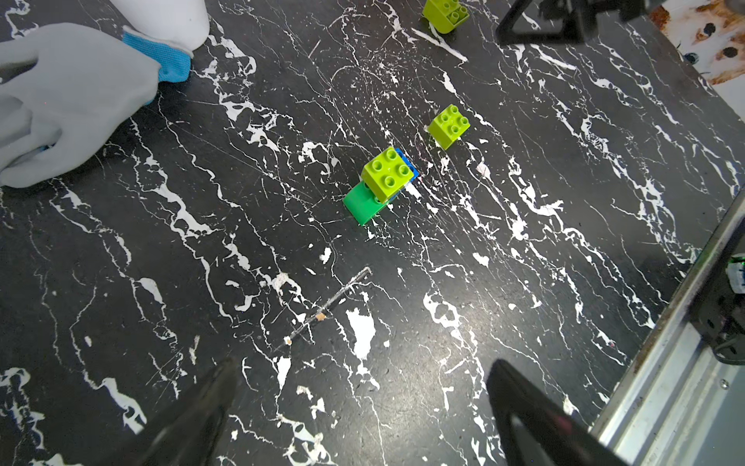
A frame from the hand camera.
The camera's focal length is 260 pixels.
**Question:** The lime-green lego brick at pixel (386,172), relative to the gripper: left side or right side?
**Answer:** Right

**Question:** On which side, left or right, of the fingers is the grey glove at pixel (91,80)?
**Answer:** Left

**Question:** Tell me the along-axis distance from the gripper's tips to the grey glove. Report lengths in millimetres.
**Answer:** 187 millimetres

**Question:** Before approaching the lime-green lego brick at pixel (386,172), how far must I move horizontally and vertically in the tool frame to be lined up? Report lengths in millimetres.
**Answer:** Right by 18 millimetres, up by 30 millimetres

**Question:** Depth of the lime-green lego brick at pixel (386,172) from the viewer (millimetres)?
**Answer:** 216 millimetres

